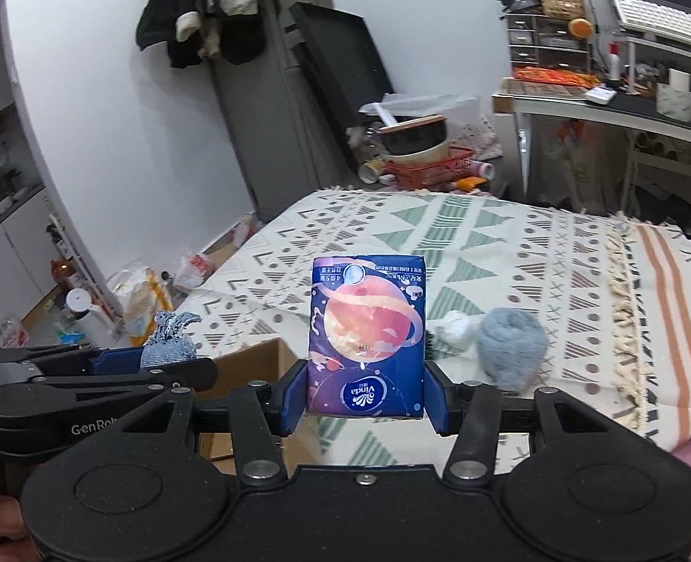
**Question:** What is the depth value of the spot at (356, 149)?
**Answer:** 93.8 centimetres

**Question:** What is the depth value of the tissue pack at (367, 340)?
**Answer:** 13.1 centimetres

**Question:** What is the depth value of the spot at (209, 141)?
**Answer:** 156.4 centimetres

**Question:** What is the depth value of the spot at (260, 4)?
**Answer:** 107.3 centimetres

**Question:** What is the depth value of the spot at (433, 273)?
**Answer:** 53.5 centimetres

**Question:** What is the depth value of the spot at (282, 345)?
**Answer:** 36.8 centimetres

